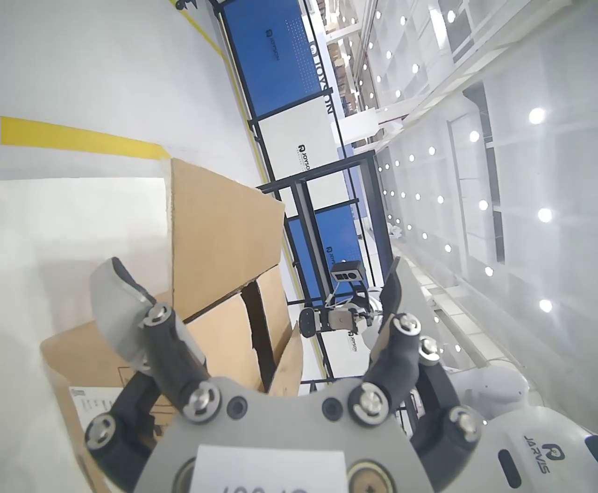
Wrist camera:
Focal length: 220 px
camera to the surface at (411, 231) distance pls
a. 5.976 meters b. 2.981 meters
a. 5.976 meters
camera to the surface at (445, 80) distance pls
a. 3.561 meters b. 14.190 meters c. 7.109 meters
a. 3.561 meters
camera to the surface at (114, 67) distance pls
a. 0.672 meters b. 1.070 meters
b. 1.070 meters
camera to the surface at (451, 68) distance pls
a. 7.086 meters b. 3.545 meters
b. 3.545 meters
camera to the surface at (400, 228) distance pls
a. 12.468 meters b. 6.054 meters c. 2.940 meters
b. 6.054 meters
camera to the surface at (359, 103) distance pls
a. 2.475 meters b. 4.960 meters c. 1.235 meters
b. 4.960 meters
